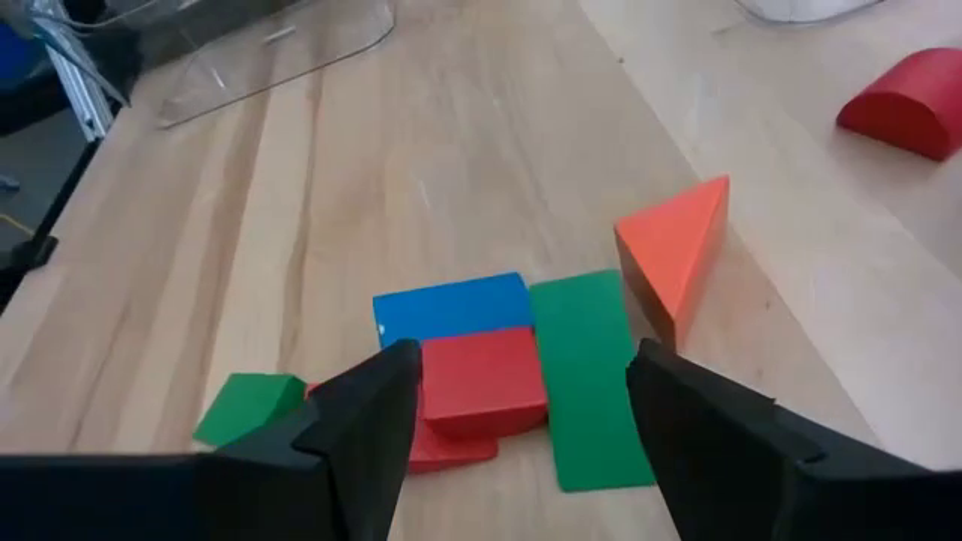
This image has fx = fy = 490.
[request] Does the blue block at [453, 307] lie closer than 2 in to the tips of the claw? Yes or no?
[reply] No.
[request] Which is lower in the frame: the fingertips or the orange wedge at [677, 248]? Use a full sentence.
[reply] In the frame, the fingertips appear lower than the orange wedge at [677, 248].
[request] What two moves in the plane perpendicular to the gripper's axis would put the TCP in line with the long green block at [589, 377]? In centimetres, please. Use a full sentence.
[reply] Move the gripper 2.3 cm to the right and 2.9 cm down.
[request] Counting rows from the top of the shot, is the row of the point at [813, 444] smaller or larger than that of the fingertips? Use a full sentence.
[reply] The row number is larger for the point at [813, 444].
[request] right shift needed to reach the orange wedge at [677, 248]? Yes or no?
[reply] Yes.
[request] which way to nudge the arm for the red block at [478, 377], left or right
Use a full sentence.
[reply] With respect to the fingers, the red block at [478, 377] is located on the left.
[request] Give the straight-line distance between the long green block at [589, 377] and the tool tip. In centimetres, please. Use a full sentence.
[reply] Right now, the long green block at [589, 377] is 5.1 cm from the gripper tips.
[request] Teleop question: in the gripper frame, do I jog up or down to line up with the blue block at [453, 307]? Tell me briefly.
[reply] Move the gripper down.
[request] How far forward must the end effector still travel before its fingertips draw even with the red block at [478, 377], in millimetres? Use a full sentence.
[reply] The forward offset of the red block at [478, 377] from the gripper's fingertips along the tool axis is 38 mm.
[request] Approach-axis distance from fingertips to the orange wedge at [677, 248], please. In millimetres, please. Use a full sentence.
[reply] Only counting the approach direction, the orange wedge at [677, 248] is forward of the fingertip plane by 49 mm.
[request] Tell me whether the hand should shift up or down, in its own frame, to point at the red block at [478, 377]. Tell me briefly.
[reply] Move down.
